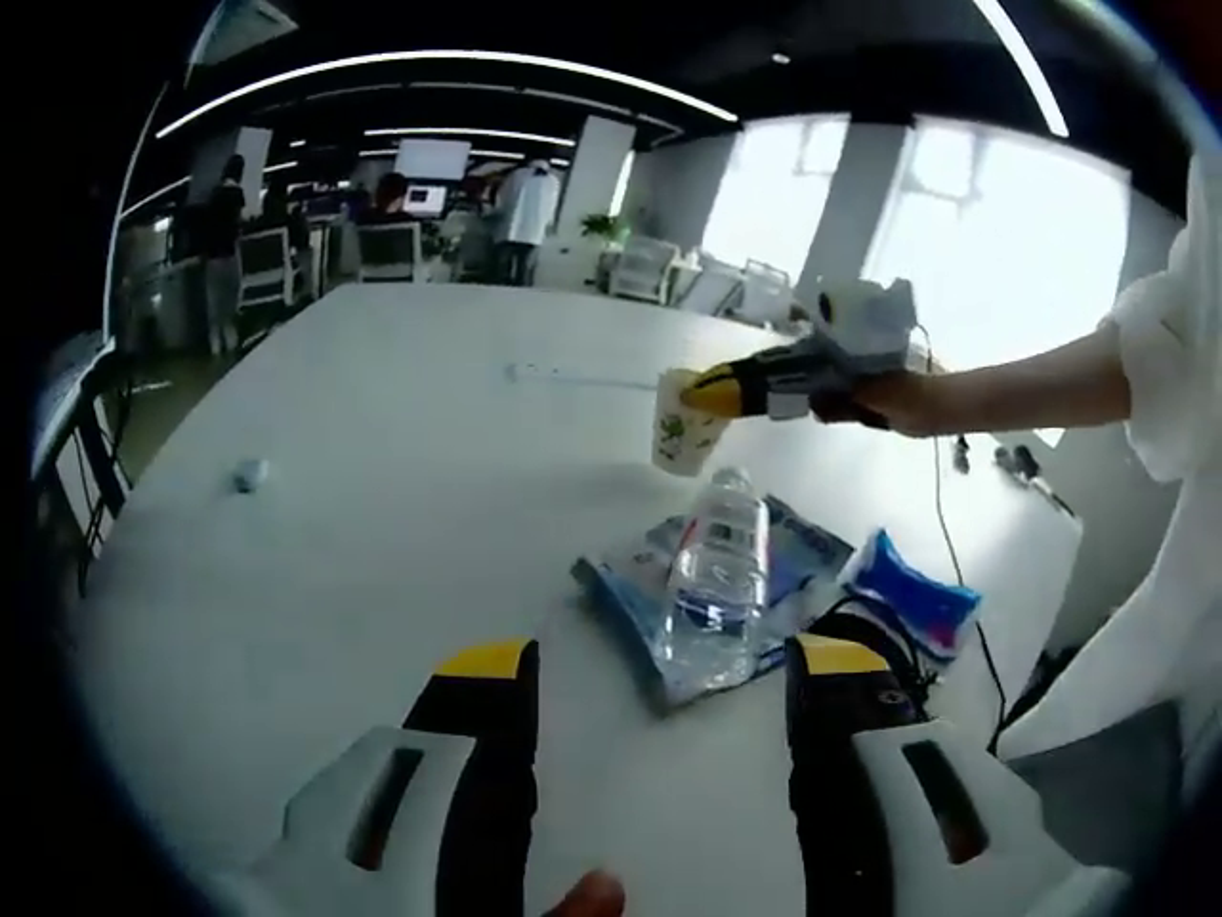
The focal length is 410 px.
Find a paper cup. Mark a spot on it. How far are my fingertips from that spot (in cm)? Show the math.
Where the fingertips would meet: at (642, 627), depth ≈ 12.4 cm
Paper cup: at (684, 434), depth ≈ 34.0 cm
Ahead = object depth − fingertip depth = 34.0 − 12.4 = 21.6 cm
Right of the fingertips ≈ 3.1 cm
Down from the fingertips ≈ -8.1 cm
Straight-line distance = √(ahead² + right² + down²) = √(21.6² + 3.1² + (-8.1)²) = 23.3 cm
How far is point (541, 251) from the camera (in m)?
2.651
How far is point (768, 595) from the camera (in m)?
0.275
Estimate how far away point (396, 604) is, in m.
0.195
